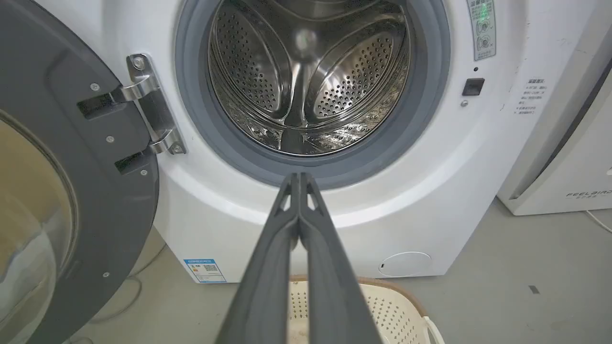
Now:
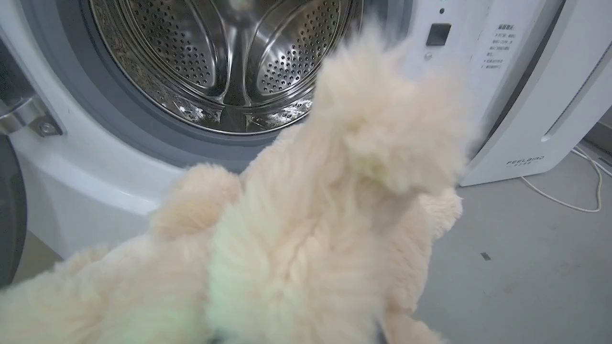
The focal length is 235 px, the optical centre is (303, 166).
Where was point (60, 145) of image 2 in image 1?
[182, 160]
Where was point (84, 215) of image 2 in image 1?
[189, 210]
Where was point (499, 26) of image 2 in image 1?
[529, 81]
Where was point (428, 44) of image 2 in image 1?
[464, 94]
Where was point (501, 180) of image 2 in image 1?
[561, 212]
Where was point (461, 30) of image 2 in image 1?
[494, 84]
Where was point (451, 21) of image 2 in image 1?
[484, 76]
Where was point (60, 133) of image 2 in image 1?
[184, 152]
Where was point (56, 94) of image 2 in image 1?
[187, 127]
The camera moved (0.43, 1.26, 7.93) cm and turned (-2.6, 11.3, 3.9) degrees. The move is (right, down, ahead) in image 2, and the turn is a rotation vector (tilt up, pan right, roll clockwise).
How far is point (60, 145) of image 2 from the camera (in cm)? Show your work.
In image 1: (182, 160)
Lens distortion: too large to triangulate
Depth by eye ~ 24.2 cm
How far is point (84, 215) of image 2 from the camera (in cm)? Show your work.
In image 1: (189, 210)
Lens distortion: too large to triangulate
Depth by eye ~ 28.5 cm
